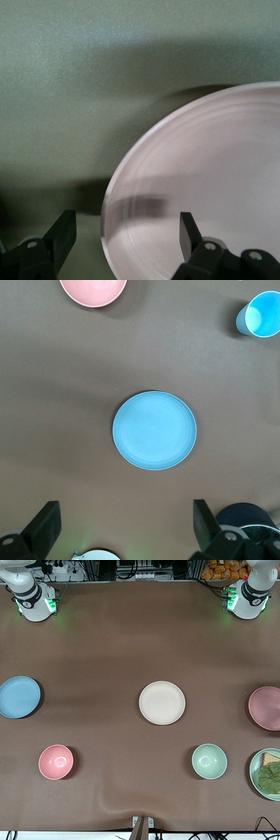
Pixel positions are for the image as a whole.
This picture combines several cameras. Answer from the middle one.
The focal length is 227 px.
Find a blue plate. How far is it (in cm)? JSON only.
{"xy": [154, 430], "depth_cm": 55.4}
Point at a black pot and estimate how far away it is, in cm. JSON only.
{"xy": [244, 516], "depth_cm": 55.5}
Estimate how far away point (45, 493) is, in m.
0.632
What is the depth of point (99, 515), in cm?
64.4
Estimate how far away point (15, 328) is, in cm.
50.7
